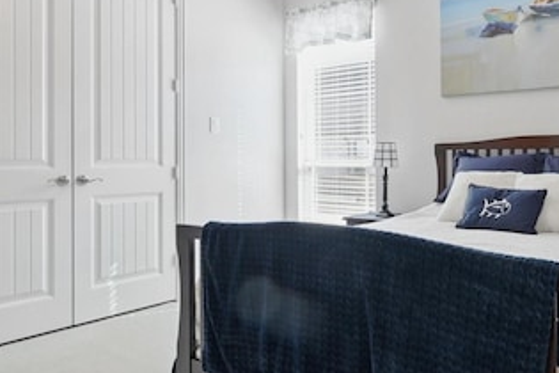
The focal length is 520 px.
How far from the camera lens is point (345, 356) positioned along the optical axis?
60.2 inches

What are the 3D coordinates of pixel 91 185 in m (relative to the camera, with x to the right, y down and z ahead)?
(-1.17, -0.02, 3.69)

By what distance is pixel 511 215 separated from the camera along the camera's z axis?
2439mm

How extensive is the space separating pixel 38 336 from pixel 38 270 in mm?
387

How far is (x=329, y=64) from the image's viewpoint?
14.7 feet

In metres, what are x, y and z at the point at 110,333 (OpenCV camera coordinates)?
(-0.98, 0.89, 3.51)

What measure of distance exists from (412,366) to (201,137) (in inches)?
125

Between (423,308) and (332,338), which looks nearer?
(423,308)

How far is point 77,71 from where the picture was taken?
3602 millimetres

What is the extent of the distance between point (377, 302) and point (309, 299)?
0.86ft

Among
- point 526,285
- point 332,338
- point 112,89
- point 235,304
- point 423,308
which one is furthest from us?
point 112,89

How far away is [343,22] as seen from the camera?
421 centimetres

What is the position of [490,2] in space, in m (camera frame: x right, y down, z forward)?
(1.44, -1.25, 3.28)

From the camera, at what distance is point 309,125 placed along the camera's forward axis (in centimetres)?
471

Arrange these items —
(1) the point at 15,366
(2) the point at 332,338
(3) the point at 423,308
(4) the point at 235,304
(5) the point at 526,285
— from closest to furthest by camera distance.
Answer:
(5) the point at 526,285
(3) the point at 423,308
(2) the point at 332,338
(4) the point at 235,304
(1) the point at 15,366

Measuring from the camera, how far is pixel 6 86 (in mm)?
3321

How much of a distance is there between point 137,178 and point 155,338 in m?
1.13

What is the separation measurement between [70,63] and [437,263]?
3.01 meters

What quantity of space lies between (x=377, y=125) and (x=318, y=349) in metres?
2.77

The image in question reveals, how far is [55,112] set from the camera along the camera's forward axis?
3514mm

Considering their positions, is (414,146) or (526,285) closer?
(526,285)

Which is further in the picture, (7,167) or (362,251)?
(7,167)

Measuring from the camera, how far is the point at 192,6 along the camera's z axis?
4.15m
